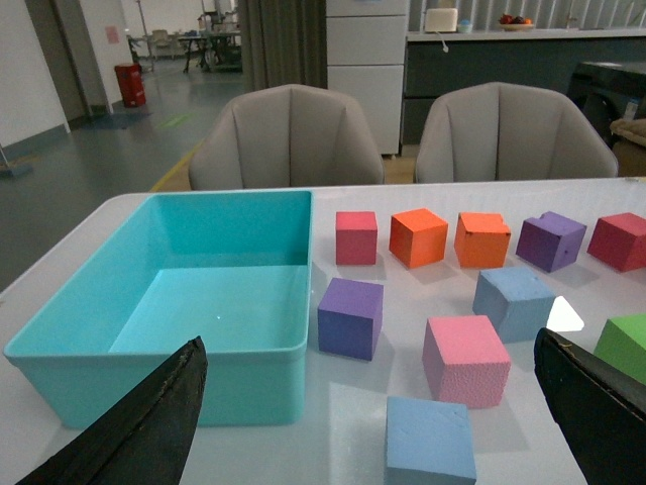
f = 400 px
A list of the two items meant to run from left to right was accidentally written right to left. Which item heads that mistaken list, the green cube located at (622, 341) or the purple cube located at (350, 307)?
A. the purple cube B. the green cube
-> B
Would cropping away the right half of the photo leave the green cube located at (622, 341) in it?
A. no B. yes
-> A
Relative to the gripper in the camera image, which side does the blue block located at (429, 440) occupy, left or right?
A. left B. right
-> B
A shout from the camera bounces off each object. Which of the blue block located at (429, 440) or the purple cube located at (350, 307) sends its echo back slower?
A. the blue block B. the purple cube
-> B
Suppose the image is rotated 180 degrees. Which of the blue block located at (429, 440) or the purple cube located at (350, 307) would end up nearer the bottom edge?
A. the blue block B. the purple cube
-> B
Say someone nudges the blue block located at (429, 440) straight toward the middle of the picture. Would it slide right or left?
A. left B. right
-> A
